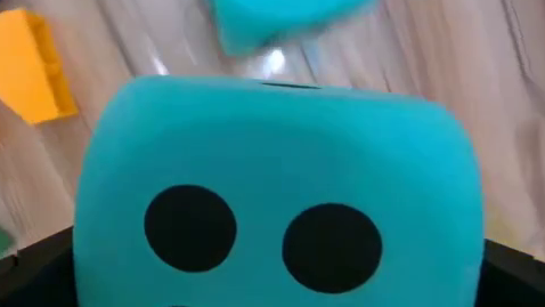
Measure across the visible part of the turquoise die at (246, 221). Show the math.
Physical span: about 7.3 cm
Endpoints: (75, 221), (482, 221)
Span in pixels = 482 - 75 = 407 px
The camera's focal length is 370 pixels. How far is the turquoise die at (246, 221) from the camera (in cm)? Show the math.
Depth = focal length * physical span / span in pixels = 370 * 7.3 / 407 = 6.6 cm
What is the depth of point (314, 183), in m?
0.06
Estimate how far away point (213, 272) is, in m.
0.07
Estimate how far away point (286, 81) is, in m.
0.25
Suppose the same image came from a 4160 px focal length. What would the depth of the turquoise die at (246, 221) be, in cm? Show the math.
Depth = focal length * physical span / span in pixels = 4160 * 7.3 / 407 = 74.6 cm
